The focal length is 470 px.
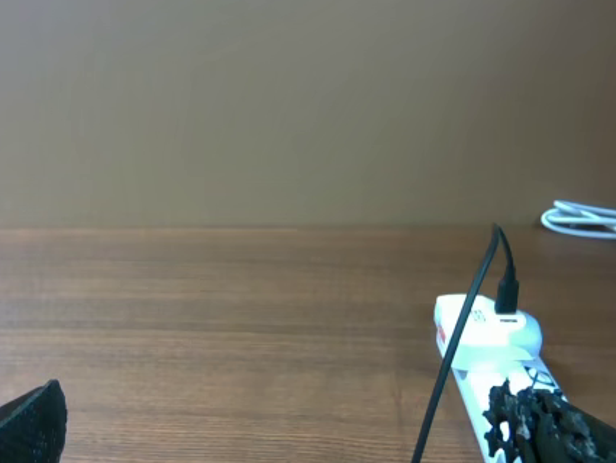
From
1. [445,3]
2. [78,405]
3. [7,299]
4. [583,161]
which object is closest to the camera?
[78,405]

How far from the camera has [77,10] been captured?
0.526 m

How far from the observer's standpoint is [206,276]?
20.30 inches

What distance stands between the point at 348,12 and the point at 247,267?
0.309 metres

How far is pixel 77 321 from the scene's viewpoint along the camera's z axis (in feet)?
1.433

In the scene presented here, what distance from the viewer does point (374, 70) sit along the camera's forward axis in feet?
1.832

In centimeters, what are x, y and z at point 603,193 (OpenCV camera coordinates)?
(38.8, -4.9, 62.7)

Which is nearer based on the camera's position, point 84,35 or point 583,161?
point 84,35

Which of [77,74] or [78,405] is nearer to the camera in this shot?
[78,405]

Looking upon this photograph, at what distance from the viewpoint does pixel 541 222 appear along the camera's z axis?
0.641 m

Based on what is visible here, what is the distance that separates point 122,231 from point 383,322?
382 millimetres

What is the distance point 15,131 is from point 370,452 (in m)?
0.566

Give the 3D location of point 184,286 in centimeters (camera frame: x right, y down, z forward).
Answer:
(-13.1, 5.9, 49.6)

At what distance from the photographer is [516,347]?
1.099 ft

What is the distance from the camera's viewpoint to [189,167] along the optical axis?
606 mm

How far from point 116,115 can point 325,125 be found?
25.9cm

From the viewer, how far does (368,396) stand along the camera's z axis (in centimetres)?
35.1

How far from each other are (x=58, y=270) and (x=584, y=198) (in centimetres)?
66.4

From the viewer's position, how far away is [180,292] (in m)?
0.484

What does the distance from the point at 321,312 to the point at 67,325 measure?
0.783 ft

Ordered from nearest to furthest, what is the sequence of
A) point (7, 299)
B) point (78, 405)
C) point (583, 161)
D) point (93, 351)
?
point (78, 405) → point (93, 351) → point (7, 299) → point (583, 161)

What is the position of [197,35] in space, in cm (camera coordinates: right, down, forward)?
(-12.7, -22.5, 53.9)

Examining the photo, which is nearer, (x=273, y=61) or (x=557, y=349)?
(x=557, y=349)
